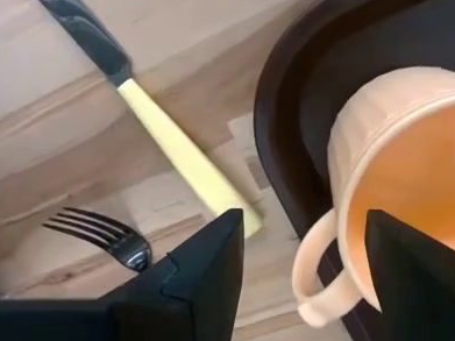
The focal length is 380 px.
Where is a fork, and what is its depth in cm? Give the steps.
Pixel: (80, 224)
Edge pixels: (58, 212), (150, 257)
Size in pixels = sqrt((150 - 58)^2 + (257 - 212)^2) = 102 px
Physical size ≈ 6.4 cm
Distance from the camera = focal length * physical size / size in pixels = 380 * 6.4 / 102 = 23.8 cm
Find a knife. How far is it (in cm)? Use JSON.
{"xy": [212, 187], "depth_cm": 21.1}
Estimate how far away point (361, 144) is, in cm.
12.6
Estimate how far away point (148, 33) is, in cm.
19.7
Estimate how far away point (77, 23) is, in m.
0.196
